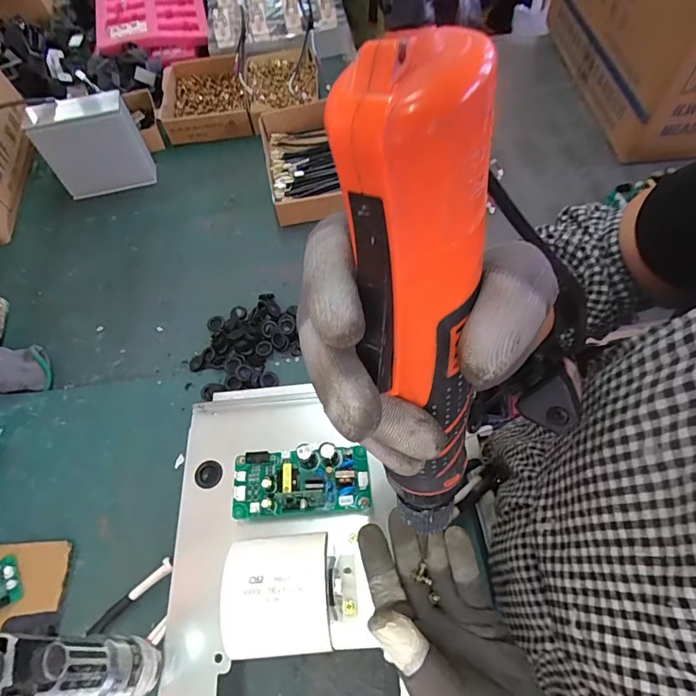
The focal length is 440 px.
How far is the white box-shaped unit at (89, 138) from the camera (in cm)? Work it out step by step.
Endpoints: (25, 108), (155, 182)
Real span ~ 27.2 cm
Span in the image = sqrt((155 - 25)**2 + (182 - 108)**2) = 150 px
Depth = focal length * real span / span in the image = 440 * 27.2 / 150 = 79.8 cm
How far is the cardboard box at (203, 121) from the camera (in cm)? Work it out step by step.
Endpoints: (159, 115), (244, 102)
Real span ~ 18.4 cm
Span in the image = sqrt((244 - 159)**2 + (115 - 102)**2) = 86 px
Depth = focal length * real span / span in the image = 440 * 18.4 / 86 = 94.1 cm
